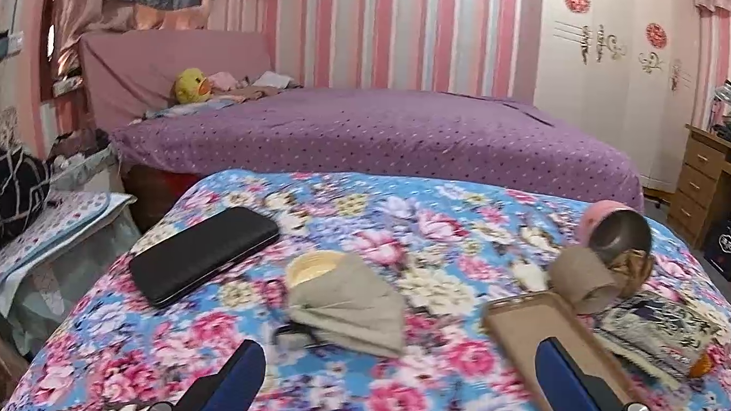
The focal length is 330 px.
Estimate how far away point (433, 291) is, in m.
0.271
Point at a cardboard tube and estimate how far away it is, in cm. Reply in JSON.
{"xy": [586, 279], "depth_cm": 23.8}
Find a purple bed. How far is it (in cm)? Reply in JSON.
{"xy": [377, 134], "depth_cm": 94.9}
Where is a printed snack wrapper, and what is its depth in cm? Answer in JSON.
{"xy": [656, 333], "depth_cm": 19.3}
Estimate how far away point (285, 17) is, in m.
2.331
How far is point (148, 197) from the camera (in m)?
1.069
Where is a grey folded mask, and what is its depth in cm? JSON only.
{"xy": [348, 306], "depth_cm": 21.4}
